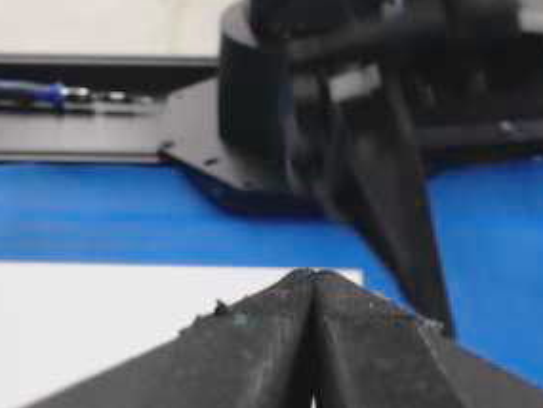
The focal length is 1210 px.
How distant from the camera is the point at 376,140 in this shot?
0.369 m

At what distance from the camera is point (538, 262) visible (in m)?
0.704

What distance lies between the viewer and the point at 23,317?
14.2 cm

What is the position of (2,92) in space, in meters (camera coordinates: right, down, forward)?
(-0.199, -0.082, 0.909)

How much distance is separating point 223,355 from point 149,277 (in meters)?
0.594

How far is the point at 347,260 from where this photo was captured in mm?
703

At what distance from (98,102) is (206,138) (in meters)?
0.130

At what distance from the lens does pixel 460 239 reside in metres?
0.729

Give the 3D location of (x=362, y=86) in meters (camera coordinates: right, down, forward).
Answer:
(0.028, -0.036, 0.376)

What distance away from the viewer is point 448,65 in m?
0.385

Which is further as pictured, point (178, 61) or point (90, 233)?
point (178, 61)

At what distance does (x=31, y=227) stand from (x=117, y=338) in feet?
0.450

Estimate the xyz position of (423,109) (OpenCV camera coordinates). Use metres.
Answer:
(0.048, -0.030, 0.381)

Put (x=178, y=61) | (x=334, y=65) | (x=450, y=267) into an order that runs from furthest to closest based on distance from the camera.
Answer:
(x=178, y=61)
(x=450, y=267)
(x=334, y=65)

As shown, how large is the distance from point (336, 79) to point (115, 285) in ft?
1.063

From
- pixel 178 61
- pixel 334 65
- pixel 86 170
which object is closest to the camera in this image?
pixel 334 65

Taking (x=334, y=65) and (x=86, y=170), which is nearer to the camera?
(x=334, y=65)

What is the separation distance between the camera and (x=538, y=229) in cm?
73.8

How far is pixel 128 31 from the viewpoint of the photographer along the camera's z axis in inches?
105.46

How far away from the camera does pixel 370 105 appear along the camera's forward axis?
14.60 inches

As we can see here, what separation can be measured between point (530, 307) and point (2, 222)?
0.320m

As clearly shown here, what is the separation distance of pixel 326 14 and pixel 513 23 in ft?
1.232
